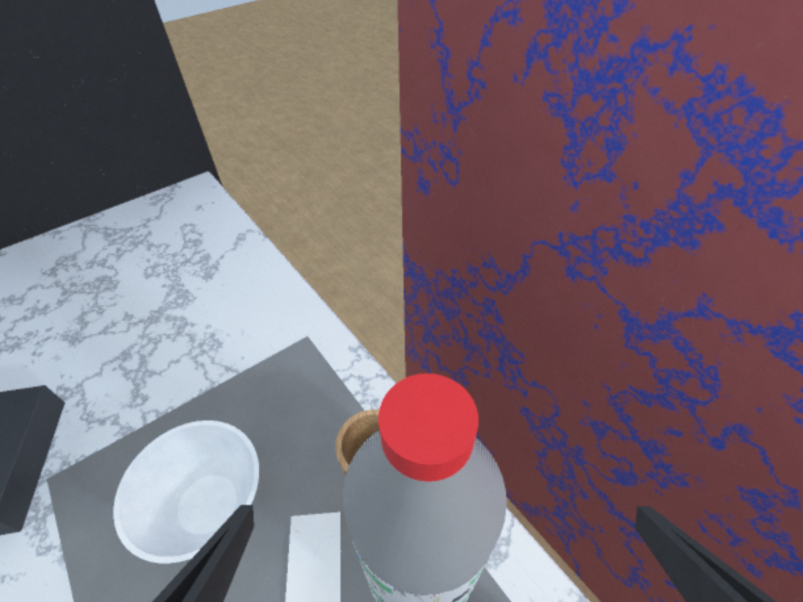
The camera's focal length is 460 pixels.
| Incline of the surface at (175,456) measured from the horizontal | 59 deg |
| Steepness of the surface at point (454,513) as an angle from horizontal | 65 deg |
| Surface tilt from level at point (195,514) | 0 deg |
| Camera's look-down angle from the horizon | 48 deg |
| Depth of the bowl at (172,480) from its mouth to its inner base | 3.7 centimetres |
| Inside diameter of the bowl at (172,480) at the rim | 8.5 centimetres |
